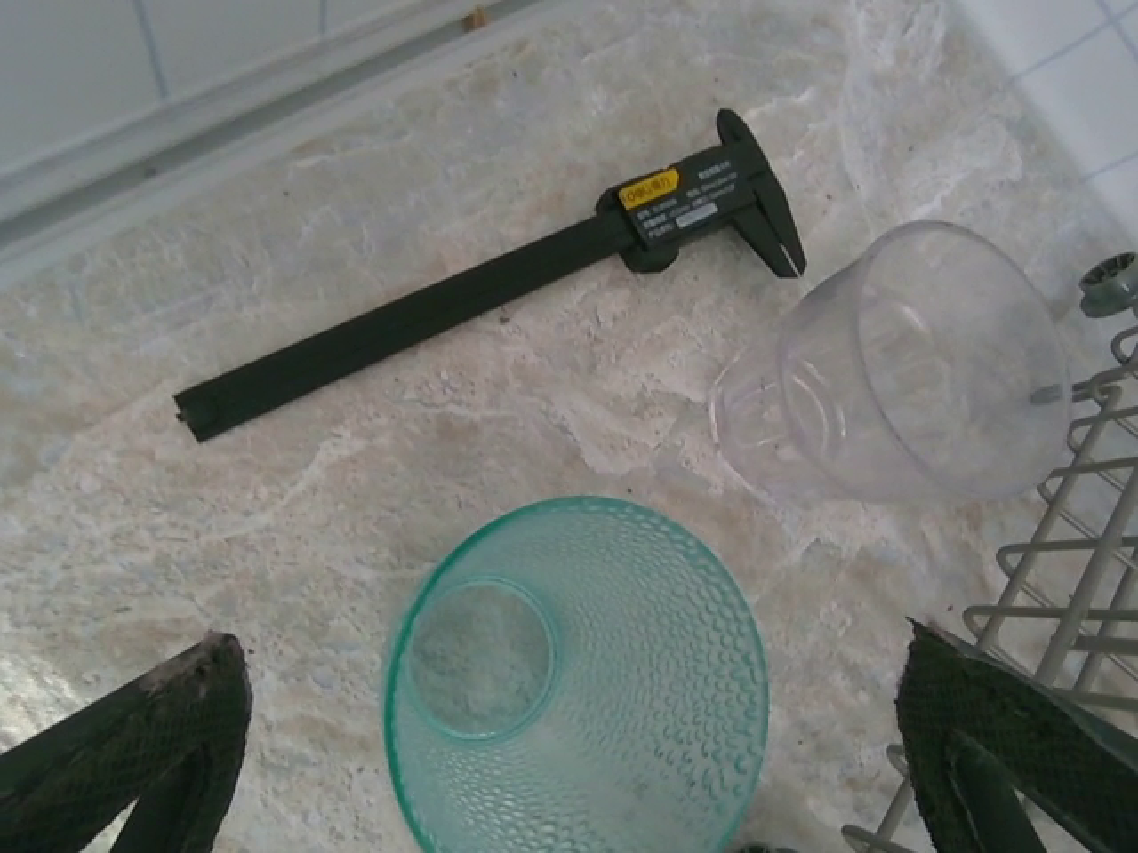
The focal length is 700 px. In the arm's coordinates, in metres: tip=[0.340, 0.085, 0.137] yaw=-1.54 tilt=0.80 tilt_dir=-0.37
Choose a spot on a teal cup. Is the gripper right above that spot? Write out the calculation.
Teal cup: at (578, 683)
Going straight down, the gripper lands at: (418, 634)
Error right in the image ≈ 0.048 m
Error up in the image ≈ -0.014 m
Image right, in the arm's axes = (cos(yaw), sin(yaw)) = (cos(-1.54), sin(-1.54)) = (0.031, -1.000)
Image up, in the arm's axes = (-sin(yaw), cos(yaw)) = (1.000, 0.031)
Move = error right × image right + error up × image up = 0.048 × (0.031, -1.000) + (-0.014) × (1.000, 0.031) = (-0.013, -0.048) m
Goal = tip + move = (0.340, 0.085) + (-0.013, -0.048) = (0.327, 0.037) m
Distance to move = √((-0.013)² + (-0.048)²) = 0.050 m
Lined up (within 0.02 m)? 0.050 ≥ 0.02, so no
